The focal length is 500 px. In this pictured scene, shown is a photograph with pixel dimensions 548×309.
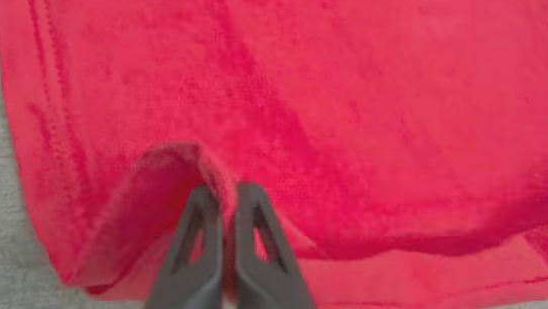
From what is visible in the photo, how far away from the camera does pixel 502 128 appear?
0.248m

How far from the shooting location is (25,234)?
0.140 m

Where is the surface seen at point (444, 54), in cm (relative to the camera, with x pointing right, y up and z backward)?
(7.9, 4.6, -23.3)

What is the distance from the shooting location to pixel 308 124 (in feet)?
0.619

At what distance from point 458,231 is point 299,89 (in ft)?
0.326

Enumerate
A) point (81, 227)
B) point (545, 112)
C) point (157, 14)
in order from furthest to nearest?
point (545, 112) > point (157, 14) > point (81, 227)

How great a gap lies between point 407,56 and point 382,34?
1.6cm

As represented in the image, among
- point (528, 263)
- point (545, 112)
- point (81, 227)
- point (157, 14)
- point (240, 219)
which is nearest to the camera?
point (240, 219)

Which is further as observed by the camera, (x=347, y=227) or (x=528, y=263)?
(x=528, y=263)

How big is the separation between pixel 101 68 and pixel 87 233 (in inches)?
2.08

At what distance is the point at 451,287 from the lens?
196 millimetres

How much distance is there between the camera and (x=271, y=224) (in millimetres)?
90

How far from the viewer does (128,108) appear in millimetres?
157

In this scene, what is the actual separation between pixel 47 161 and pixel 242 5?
0.090m

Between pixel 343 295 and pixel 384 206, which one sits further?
pixel 384 206

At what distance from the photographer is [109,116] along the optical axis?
0.154 metres

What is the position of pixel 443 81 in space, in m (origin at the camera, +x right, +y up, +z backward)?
(0.078, 0.033, -0.231)

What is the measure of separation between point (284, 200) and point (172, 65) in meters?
0.063

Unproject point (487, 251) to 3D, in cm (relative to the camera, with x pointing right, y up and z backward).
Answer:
(9.0, -4.1, -21.2)

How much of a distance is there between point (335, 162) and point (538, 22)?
0.532 ft

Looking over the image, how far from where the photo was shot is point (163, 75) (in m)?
0.164

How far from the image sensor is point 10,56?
5.65 inches

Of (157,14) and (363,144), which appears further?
(363,144)
